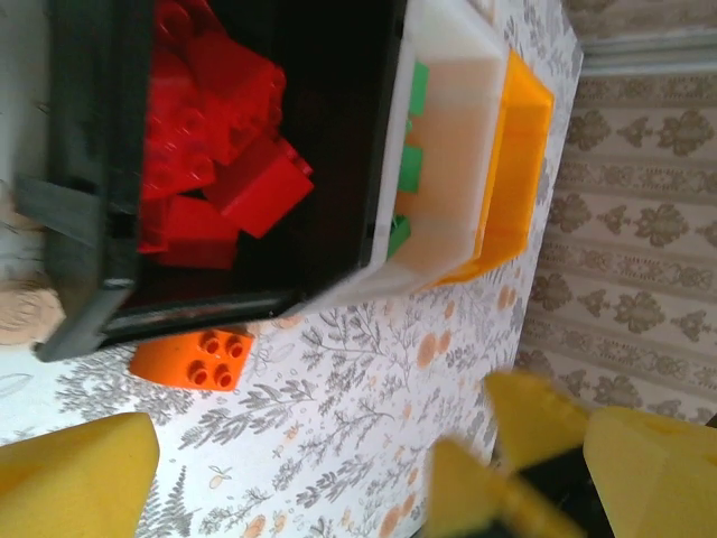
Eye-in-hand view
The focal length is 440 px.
Input: Is the black bin located at (x=78, y=224) nearer the camera than point (x=689, y=148) is?
Output: Yes.
Input: camera to point (x=85, y=501) distance pls
Answer in millimeters. Roughly is fine. Reply in plain English.
Output: Roughly 72mm from the viewpoint.
Input: Point (x=610, y=59) vs point (x=154, y=241): how much deeper into the scene is the first (millimeters)? Roughly is fine. Reply in plain English.
Output: About 521mm.
